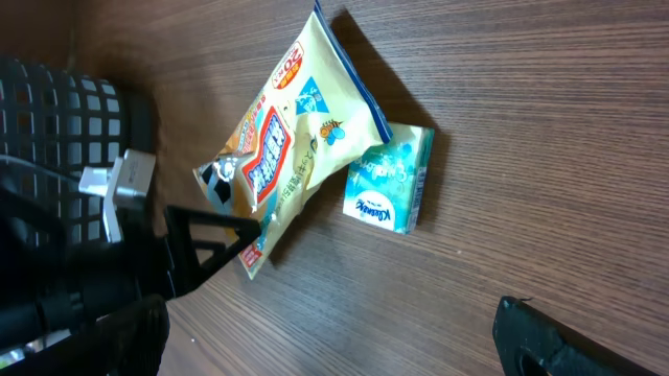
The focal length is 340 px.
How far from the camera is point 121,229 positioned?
0.26 meters

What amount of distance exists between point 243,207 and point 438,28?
0.22m

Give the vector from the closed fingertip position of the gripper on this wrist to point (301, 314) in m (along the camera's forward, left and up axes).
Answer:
(0.240, 0.029, -0.091)

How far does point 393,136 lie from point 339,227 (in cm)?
10.3

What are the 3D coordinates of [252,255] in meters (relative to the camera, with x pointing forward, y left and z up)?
(0.314, 0.073, -0.063)

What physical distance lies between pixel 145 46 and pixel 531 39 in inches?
19.07

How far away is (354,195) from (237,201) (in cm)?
12.5

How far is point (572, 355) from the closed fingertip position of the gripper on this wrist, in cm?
5.6

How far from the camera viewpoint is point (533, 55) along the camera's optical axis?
7.85 inches

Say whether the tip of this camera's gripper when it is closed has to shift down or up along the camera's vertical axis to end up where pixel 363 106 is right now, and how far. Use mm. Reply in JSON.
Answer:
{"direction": "up", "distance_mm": 91}

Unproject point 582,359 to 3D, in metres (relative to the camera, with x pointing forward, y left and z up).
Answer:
(0.063, -0.047, -0.032)

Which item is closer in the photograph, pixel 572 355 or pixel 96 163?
pixel 572 355

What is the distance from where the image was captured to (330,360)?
0.32 metres

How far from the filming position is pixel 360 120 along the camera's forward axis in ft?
0.76

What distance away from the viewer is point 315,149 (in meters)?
0.25

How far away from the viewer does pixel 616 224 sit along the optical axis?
0.18 meters

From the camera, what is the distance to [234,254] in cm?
27.3

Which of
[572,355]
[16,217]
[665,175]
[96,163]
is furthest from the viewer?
[96,163]

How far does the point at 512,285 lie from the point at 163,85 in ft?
1.52

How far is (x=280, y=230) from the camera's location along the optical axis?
293mm

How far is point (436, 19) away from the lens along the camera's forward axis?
23.2 cm

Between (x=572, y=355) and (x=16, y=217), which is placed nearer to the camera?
(x=572, y=355)

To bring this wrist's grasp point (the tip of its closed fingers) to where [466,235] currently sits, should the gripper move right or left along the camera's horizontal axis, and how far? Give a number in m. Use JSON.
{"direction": "right", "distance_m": 0.093}

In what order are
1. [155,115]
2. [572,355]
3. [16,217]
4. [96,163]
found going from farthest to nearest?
[155,115]
[96,163]
[16,217]
[572,355]

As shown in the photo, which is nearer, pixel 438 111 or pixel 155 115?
pixel 438 111

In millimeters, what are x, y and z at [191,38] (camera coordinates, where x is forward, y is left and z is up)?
(406, 168, 180)

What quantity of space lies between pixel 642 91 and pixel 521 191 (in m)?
0.08
